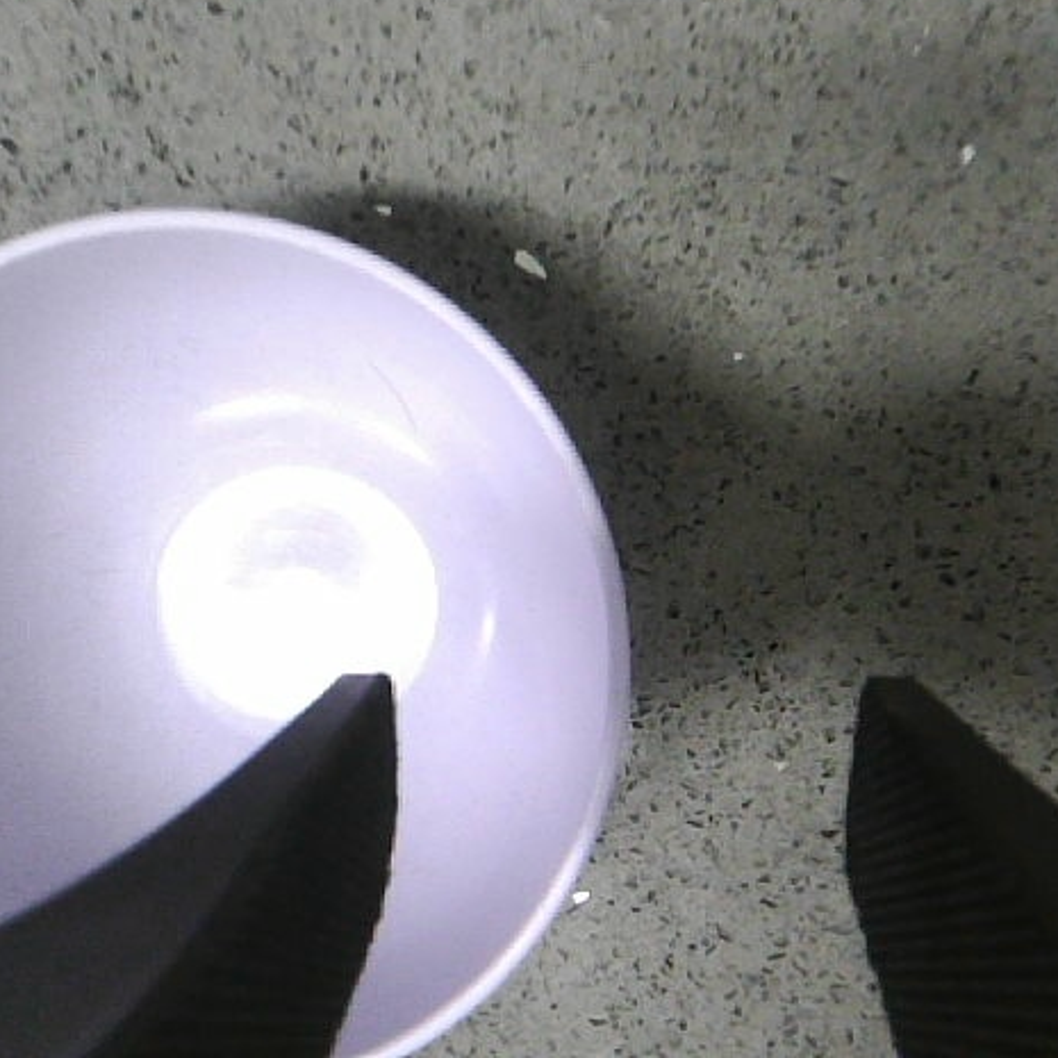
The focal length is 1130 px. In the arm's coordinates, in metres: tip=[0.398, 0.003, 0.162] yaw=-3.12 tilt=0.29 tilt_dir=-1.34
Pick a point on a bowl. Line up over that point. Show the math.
Bowl: at (226, 467)
Going straight down, the gripper lands at: (657, 577)
Gap right in the picture ~ -0.083 m
Gap up in the picture ~ 0.022 m
Picture right, in the arm's axes = (cos(yaw), sin(yaw)) = (cos(-3.12), sin(-3.12)) = (-1.000, -0.022)
Picture up, in the arm's axes = (-sin(yaw), cos(yaw)) = (0.022, -1.000)
Move = gap right * picture right + gap up * picture up = -0.083 * (-1.000, -0.022) + 0.022 * (0.022, -1.000) = (0.083, -0.020) m
New position = tip + move = (0.398, 0.003) + (0.083, -0.020) = (0.481, -0.017) m
Length of the move = sqrt(0.083**2 + (-0.020)**2) = 0.085 m
Lined up before the move (within 0.02 m)? 0.085 >= 0.02, so no
